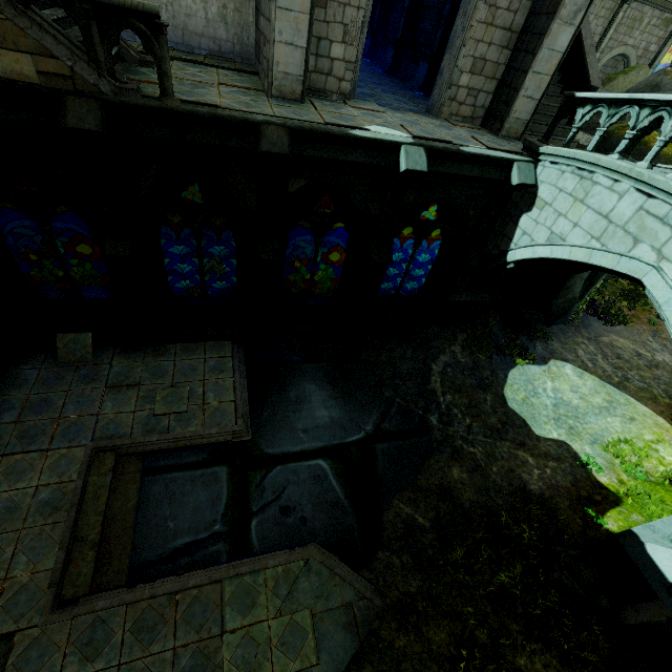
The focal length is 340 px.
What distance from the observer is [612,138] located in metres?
10.7

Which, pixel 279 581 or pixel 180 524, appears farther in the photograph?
pixel 180 524

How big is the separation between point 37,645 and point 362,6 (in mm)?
14028

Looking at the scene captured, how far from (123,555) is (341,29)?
12506 millimetres

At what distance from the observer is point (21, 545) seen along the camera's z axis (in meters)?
6.21

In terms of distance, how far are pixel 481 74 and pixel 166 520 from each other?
1393 centimetres

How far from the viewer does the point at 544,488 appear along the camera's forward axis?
29.3 feet

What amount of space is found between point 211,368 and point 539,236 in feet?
31.8

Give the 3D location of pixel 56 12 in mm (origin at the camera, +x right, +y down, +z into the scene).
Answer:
(-5186, -6003, 6227)

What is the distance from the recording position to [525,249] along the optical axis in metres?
9.24

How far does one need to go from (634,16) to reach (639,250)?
97.0 ft

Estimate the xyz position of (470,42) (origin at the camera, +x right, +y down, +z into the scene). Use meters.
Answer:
(3.57, -7.77, 8.89)

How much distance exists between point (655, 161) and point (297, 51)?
10945 millimetres

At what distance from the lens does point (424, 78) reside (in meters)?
12.4

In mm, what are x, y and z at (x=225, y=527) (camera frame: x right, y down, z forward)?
(-2406, 4161, 7297)

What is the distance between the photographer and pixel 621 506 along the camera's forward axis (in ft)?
28.1

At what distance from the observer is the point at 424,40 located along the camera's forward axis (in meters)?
13.3

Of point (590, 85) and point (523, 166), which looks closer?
point (523, 166)

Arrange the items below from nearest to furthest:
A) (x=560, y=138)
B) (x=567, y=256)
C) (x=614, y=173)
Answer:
1. (x=614, y=173)
2. (x=567, y=256)
3. (x=560, y=138)

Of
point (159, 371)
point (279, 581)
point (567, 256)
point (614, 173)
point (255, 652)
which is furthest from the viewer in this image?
point (159, 371)

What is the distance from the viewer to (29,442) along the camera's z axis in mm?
7449

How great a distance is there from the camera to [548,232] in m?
8.59

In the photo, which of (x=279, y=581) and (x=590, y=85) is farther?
(x=590, y=85)
